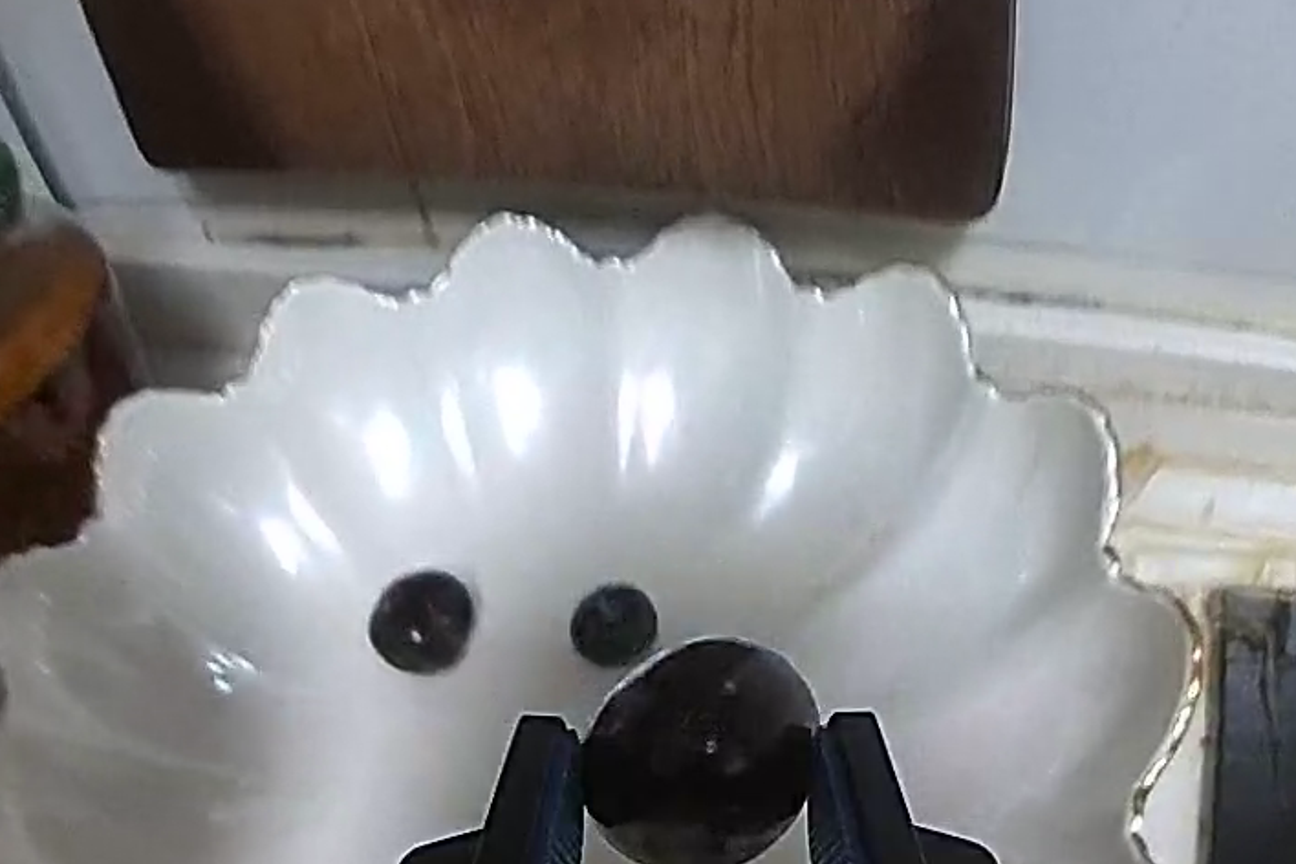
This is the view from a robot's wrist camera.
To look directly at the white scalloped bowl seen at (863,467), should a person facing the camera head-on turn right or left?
left
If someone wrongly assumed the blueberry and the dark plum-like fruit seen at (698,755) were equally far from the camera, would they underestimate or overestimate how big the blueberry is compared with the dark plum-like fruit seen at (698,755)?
underestimate
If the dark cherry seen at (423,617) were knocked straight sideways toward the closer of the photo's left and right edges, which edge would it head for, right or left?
left
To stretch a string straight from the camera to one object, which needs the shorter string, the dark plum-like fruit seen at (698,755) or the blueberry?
the dark plum-like fruit
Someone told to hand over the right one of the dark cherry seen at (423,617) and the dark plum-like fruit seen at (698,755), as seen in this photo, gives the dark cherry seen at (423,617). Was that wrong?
yes
